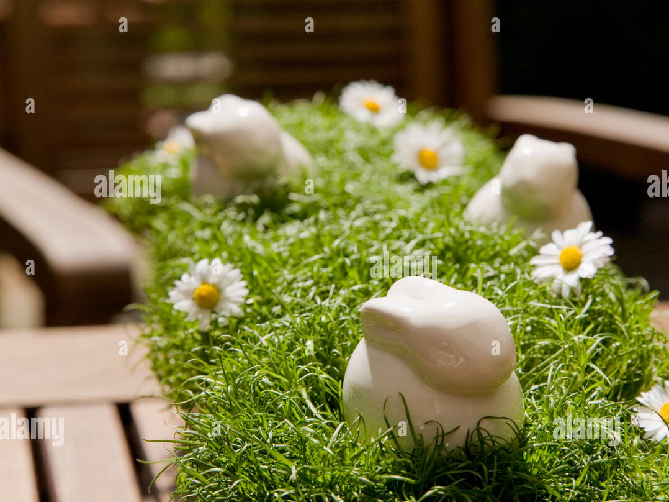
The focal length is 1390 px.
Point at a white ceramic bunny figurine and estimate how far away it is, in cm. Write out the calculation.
Location: (434, 365)
Opposite edges: (360, 343), (523, 396)
Apparent size = √((523 - 360)² + (396 - 343)²) = 171 px
True size ≈ 5.6 cm
Distance from the camera = focal length × true size / apparent size = 1390 × 5.6 / 171 = 45.5 cm
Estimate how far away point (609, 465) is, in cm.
46.7
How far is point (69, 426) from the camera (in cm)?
59.3
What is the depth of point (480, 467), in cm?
45.6
